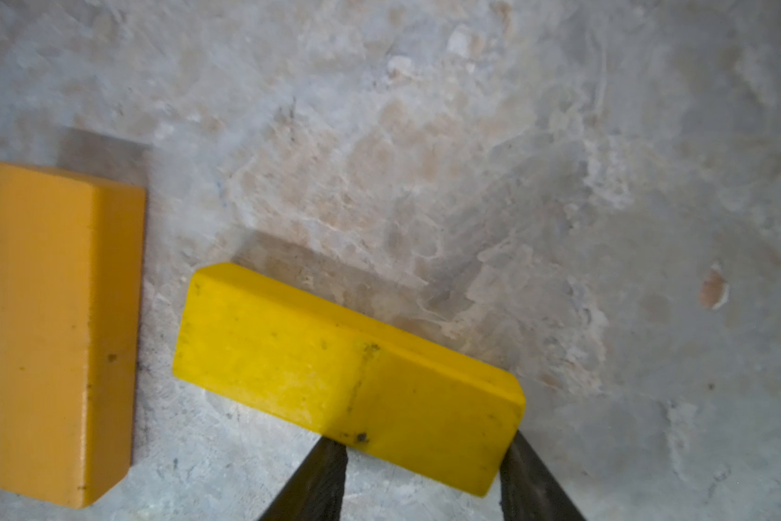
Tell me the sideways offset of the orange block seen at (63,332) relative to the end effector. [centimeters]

left 9.7

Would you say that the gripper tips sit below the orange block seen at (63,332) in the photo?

yes

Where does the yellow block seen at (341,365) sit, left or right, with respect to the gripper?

left

